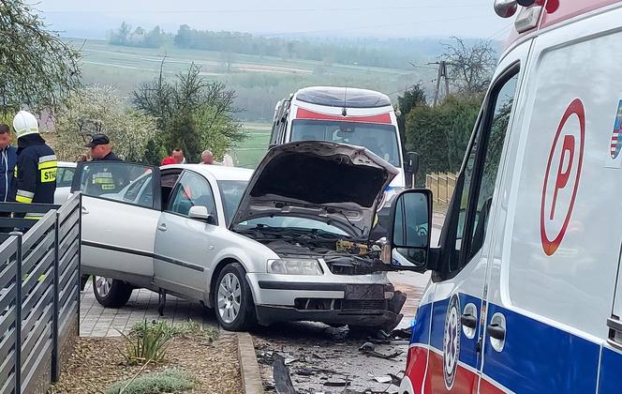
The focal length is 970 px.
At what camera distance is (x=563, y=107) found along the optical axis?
9.18 ft

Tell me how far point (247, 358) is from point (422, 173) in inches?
1440

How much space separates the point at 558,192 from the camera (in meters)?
2.70

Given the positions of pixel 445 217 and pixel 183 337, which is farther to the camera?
pixel 183 337

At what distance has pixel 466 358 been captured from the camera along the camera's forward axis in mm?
3395

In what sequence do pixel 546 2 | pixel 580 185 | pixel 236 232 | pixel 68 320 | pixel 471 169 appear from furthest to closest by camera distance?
pixel 236 232, pixel 68 320, pixel 471 169, pixel 546 2, pixel 580 185

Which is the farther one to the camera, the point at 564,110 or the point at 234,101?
the point at 234,101

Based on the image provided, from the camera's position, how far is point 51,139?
5997 cm

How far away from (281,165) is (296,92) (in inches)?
412

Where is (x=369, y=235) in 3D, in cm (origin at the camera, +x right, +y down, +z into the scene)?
(62, 41, 1023)

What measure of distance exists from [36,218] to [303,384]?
273 centimetres

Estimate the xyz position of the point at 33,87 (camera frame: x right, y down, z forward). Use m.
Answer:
(-6.82, -2.68, 23.83)

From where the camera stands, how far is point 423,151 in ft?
143

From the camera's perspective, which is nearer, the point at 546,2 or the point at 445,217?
the point at 546,2

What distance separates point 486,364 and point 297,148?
6.61 meters

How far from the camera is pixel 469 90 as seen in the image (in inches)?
1848

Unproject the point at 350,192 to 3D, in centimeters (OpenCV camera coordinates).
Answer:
(42, -4, 1033)

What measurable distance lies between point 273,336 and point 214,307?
2.21 ft

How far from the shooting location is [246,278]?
9367 millimetres

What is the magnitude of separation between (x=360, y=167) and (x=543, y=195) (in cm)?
722

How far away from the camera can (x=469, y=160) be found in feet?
13.1

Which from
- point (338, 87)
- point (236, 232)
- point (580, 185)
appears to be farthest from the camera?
point (338, 87)

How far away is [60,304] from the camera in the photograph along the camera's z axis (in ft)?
24.1
